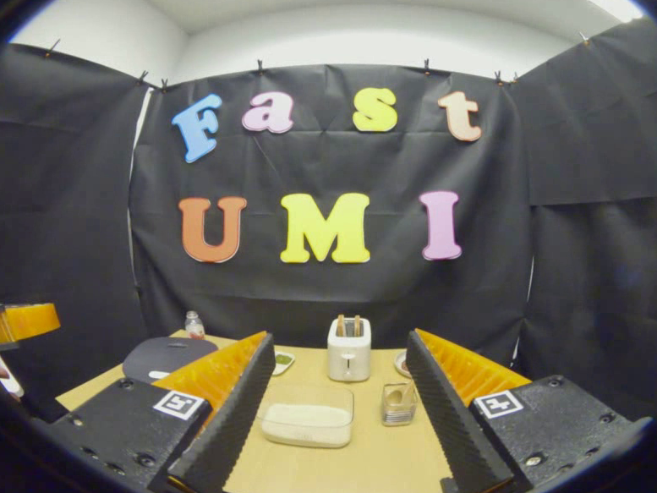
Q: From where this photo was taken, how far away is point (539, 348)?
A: 0.861 m
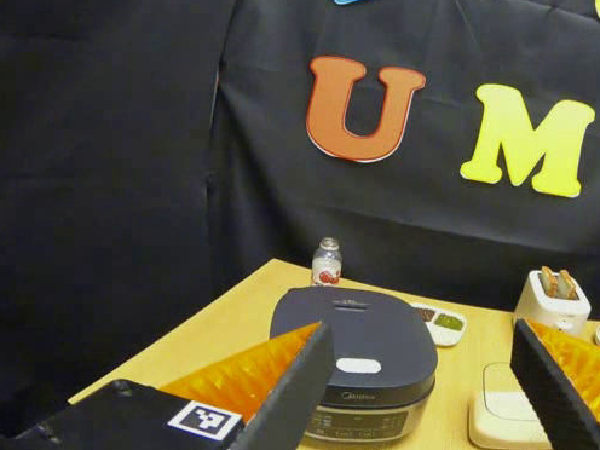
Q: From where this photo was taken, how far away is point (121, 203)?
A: 0.905 m
